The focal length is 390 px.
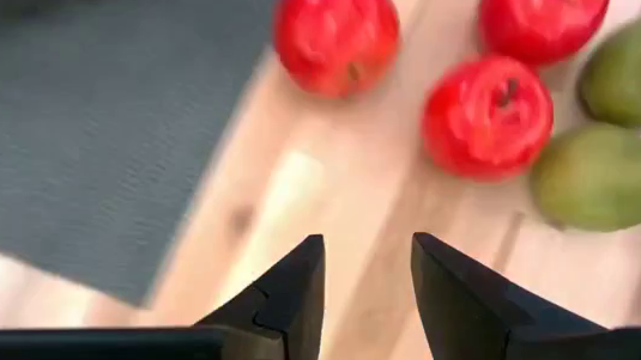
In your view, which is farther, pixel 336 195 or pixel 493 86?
pixel 336 195

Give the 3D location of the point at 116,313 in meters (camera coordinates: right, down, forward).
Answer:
(-0.139, 0.091, 0.265)

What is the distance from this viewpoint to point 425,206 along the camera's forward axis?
0.288 meters

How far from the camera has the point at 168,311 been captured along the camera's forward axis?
10.57 inches

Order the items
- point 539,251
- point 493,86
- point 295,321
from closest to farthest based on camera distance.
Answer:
1. point 295,321
2. point 493,86
3. point 539,251

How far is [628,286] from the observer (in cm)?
29.9

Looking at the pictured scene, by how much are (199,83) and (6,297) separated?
0.192 m

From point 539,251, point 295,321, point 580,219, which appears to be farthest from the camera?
point 539,251

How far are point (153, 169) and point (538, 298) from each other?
10.16 inches

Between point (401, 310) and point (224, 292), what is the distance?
0.422 ft

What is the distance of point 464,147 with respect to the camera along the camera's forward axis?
0.229 metres

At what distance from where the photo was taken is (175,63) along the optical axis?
277mm

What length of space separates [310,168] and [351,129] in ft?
0.136

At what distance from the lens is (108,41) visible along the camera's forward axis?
0.897 feet

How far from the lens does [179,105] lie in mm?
275

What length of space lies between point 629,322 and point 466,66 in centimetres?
24.9

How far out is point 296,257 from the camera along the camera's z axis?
0.291 ft

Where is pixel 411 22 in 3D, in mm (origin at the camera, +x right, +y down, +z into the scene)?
(70, -121, 294)

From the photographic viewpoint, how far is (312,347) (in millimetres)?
80

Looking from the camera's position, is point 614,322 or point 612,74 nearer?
point 612,74

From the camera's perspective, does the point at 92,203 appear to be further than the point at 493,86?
Yes

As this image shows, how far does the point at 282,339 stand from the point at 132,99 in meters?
0.262

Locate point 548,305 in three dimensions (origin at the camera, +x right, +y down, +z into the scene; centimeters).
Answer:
(3.9, 2.1, 6.4)
